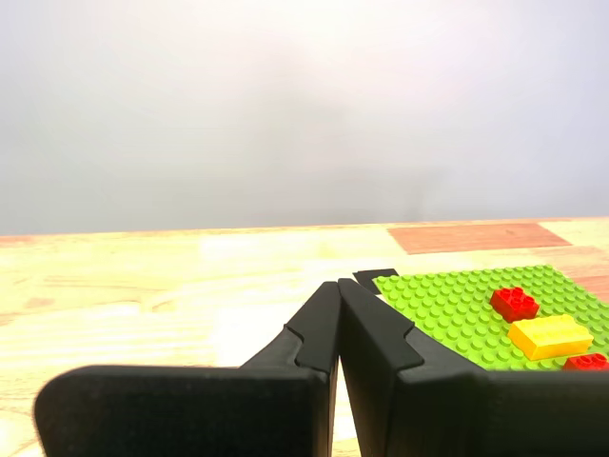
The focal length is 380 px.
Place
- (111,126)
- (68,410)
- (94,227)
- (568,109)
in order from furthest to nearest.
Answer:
(568,109)
(94,227)
(111,126)
(68,410)

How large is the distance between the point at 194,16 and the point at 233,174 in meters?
0.377

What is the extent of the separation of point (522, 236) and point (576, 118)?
85.4 cm

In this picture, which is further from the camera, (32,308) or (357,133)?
(357,133)

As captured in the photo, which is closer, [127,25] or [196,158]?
[127,25]

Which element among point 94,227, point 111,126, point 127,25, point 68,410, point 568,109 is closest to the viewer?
point 68,410

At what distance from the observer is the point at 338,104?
982 millimetres

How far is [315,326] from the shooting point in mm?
73

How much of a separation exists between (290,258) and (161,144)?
0.623m

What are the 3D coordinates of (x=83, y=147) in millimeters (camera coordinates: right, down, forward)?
(-523, -193, 889)

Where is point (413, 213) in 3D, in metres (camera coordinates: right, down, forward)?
(0.356, -0.045, 1.194)

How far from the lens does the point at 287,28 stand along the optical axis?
34.42 inches

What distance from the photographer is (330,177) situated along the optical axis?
107.3 cm

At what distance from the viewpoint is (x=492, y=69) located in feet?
3.383

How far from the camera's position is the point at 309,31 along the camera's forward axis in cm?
88.9

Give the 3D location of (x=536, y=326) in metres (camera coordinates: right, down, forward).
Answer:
(0.222, 0.093, 0.351)

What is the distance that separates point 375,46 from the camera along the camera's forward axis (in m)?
0.936

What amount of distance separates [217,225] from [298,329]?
39.90 inches

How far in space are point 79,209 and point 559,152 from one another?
4.745 feet

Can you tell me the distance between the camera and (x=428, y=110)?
104.7cm

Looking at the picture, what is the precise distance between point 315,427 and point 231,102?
95.9 centimetres

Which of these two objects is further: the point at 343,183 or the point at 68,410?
the point at 343,183

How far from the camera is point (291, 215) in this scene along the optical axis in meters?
1.100
